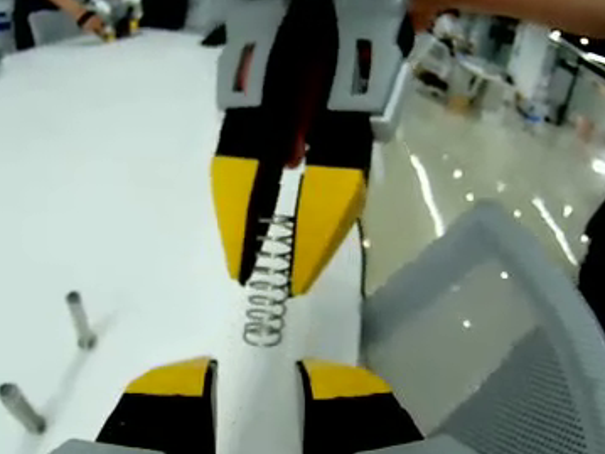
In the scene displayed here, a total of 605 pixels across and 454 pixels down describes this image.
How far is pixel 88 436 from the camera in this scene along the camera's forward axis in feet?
0.586

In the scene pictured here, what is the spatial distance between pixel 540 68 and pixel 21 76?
6.536 meters

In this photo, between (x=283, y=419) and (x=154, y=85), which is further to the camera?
(x=154, y=85)

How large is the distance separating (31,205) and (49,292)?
0.147 metres

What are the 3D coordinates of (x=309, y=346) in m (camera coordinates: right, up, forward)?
(0.008, -0.103, 0.296)

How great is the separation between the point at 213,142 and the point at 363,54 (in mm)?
469

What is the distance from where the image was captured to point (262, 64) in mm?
136

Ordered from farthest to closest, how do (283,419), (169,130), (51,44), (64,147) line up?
1. (51,44)
2. (169,130)
3. (64,147)
4. (283,419)

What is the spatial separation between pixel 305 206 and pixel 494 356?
0.212 m

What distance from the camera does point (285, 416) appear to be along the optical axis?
0.239 metres

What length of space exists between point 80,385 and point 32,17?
142.6cm

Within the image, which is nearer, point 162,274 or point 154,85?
point 162,274

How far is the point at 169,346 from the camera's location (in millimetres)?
259

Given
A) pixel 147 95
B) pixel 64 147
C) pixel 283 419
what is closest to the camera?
pixel 283 419

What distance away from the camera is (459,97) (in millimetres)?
4850

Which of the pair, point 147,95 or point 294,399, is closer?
point 294,399

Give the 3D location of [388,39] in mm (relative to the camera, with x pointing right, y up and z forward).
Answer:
(36, 72, 124)

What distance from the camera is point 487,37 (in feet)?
16.613

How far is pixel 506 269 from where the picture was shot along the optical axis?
245 mm

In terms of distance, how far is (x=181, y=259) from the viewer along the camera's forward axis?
13.40 inches

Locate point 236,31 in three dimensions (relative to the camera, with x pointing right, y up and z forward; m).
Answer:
(-0.028, 0.088, 0.143)

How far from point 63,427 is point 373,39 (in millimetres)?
288

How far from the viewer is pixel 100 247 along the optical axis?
319 mm
